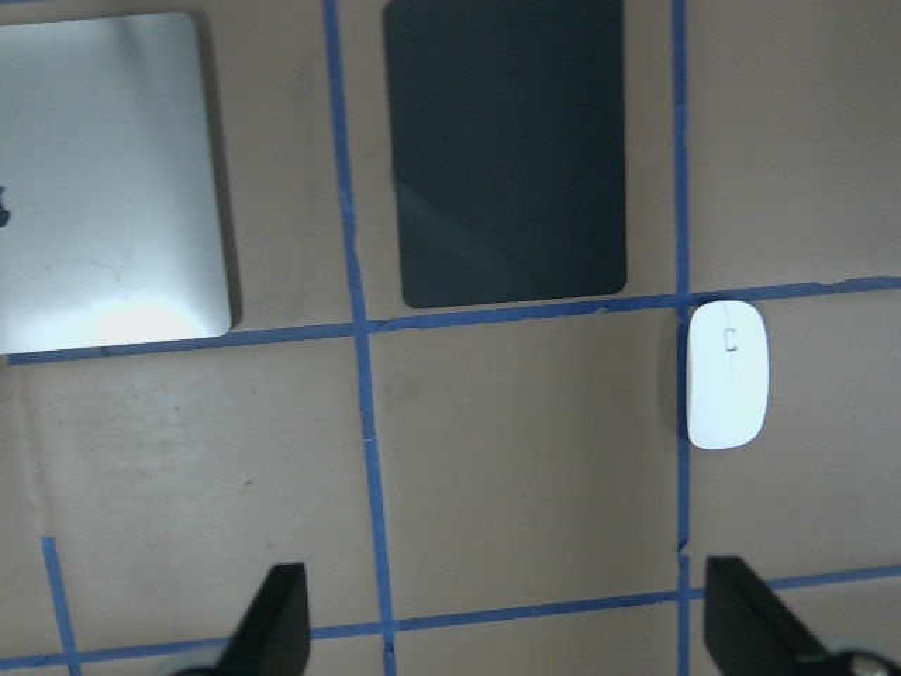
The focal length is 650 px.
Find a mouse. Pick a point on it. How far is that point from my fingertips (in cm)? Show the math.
Where the fingertips would meet: pixel (501, 573), depth ≈ 16.0 cm
Mouse: pixel (725, 373), depth ≈ 48.8 cm
Ahead = object depth − fingertip depth = 48.8 − 16.0 = 32.8 cm
Right of the fingertips ≈ 19.1 cm
Down from the fingertips ≈ -3.1 cm
Distance = √(ahead² + right² + down²) = √(32.8² + 19.1² + (-3.1)²) = 38.1 cm
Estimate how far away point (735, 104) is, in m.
0.463
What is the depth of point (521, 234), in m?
0.468
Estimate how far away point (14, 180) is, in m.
0.436
